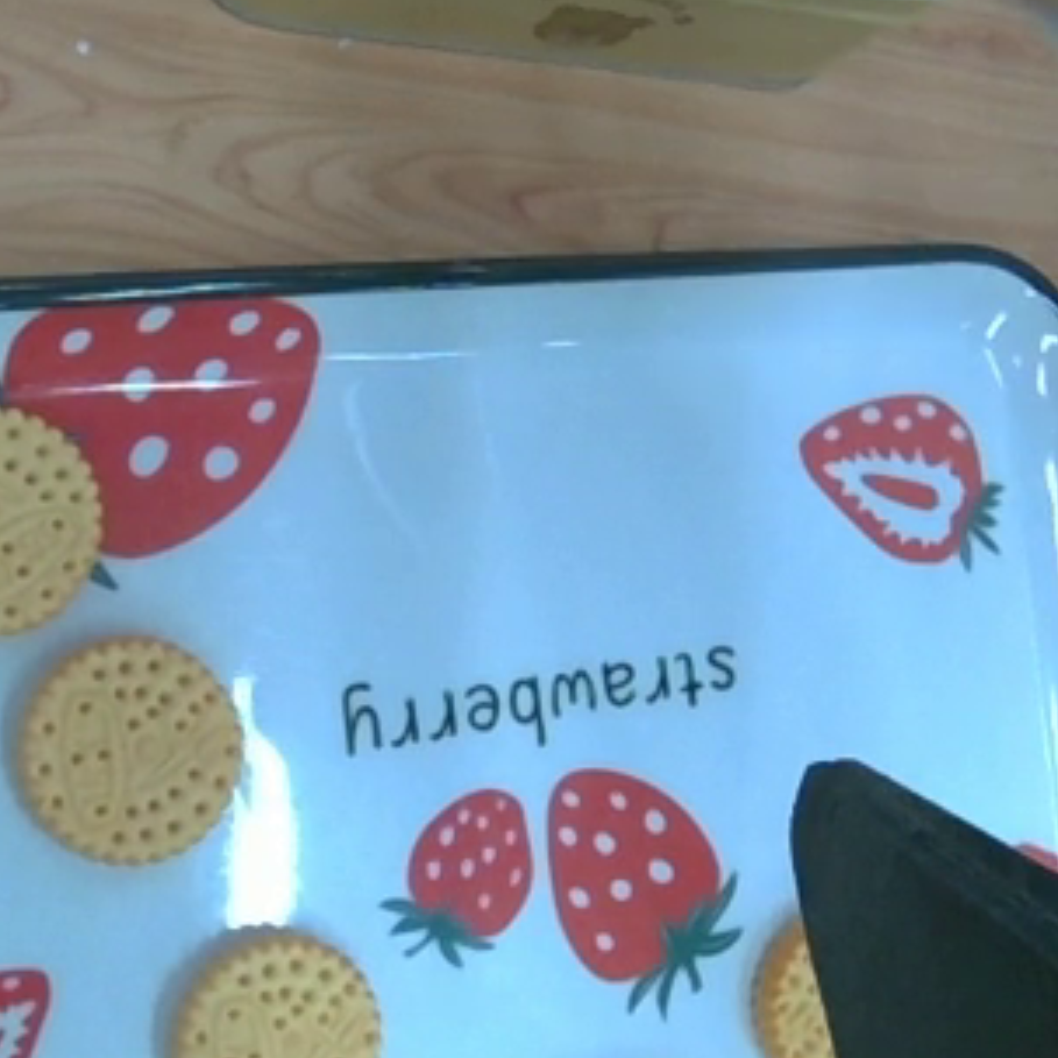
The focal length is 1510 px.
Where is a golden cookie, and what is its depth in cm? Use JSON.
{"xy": [277, 1035], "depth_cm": 32.7}
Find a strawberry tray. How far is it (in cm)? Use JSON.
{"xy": [609, 535], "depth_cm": 37.6}
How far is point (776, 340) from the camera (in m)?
0.396
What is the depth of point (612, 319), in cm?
37.7
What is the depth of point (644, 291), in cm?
37.9
